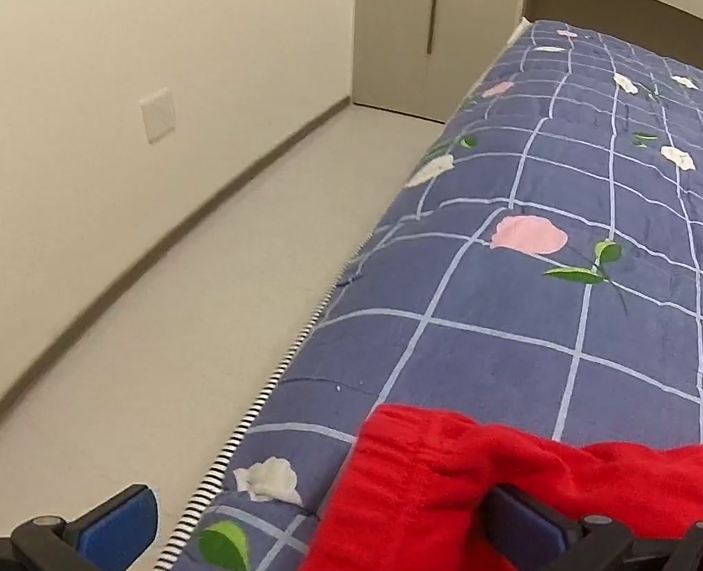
- What distance is the blue flowered quilt at (630, 274) from the camera at? Tell me briefly.
- 255 mm or so.
- The gathered waistband at (428, 441) closer than 55 mm to the lens?
- no
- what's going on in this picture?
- a gripper with two blue-padded fingers is at a piece of red fabric lying on a bed with a blue checked, flowery cover, next to a pale wall and floor.
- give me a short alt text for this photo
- a robot gripper reaching red cloth on a flower-patterned bed.
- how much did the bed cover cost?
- can't tell from a photo
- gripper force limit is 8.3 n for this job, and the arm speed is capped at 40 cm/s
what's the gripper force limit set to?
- 8.3 n
